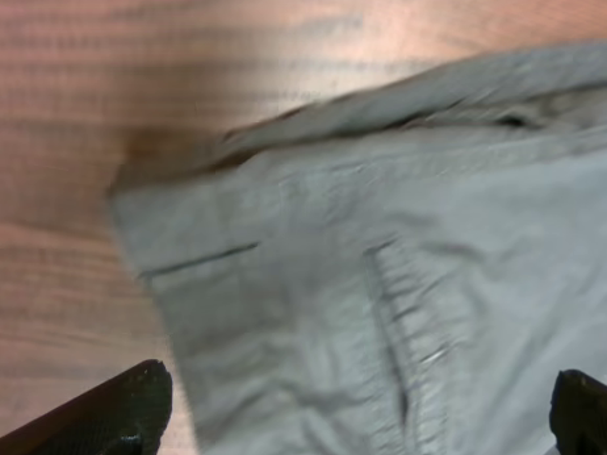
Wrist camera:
Question: Relative to my fingertips, how far to the side is the stitched grey cloth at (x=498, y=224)? [meters] Leave out the unit. Positive means right.
Answer: 0.079

Question: How far away along the pointing direction is the stitched grey cloth from the gripper fingertips? [meters] Leave out the unit.
Answer: 0.157

